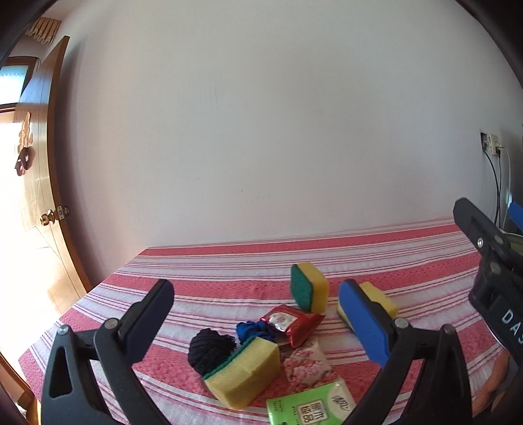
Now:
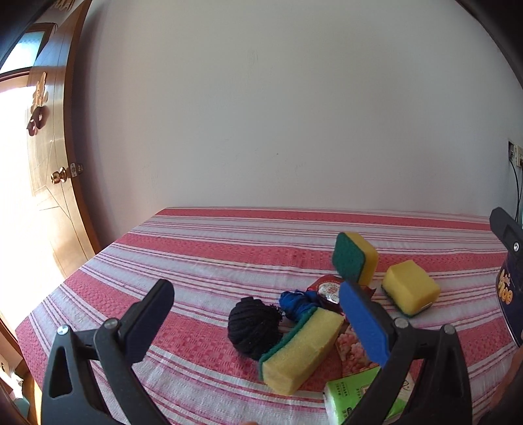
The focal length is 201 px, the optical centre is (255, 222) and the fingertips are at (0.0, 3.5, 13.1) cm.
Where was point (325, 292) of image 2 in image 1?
[274, 322]
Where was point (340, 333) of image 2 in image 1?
[283, 357]
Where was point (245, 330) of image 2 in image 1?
[198, 355]
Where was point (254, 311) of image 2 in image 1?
[207, 340]
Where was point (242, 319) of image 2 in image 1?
[197, 346]
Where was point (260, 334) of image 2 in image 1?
[210, 359]
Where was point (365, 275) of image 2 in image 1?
[317, 302]
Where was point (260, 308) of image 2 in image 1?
[213, 338]
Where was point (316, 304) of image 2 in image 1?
[264, 333]
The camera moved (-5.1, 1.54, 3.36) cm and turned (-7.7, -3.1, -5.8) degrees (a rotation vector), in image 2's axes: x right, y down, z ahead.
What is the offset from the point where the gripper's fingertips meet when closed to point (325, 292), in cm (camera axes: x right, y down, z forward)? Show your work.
Match in image 1: (274, 322)
Lens distortion: too large to triangulate
Depth ~ 19.8 cm
Right of the camera ~ 7.6 cm
Down from the camera ~ 7.5 cm
Offset = (right, down, depth) - fingertips = (7.6, 7.5, 19.8) - (0.0, 3.5, 13.1) = (7.6, 4.0, 6.7) cm
Is that point where the fingertips would close? no
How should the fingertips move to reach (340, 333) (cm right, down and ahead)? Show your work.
Match in image 1: (283, 357)
Lens distortion: too large to triangulate
Depth ~ 15.1 cm
Right of the camera ~ 7.8 cm
Down from the camera ~ 10.0 cm
Offset = (right, down, depth) - fingertips = (7.8, 10.0, 15.1) - (0.0, 3.5, 13.1) = (7.8, 6.5, 2.0) cm
Is that point where the fingertips would close? no
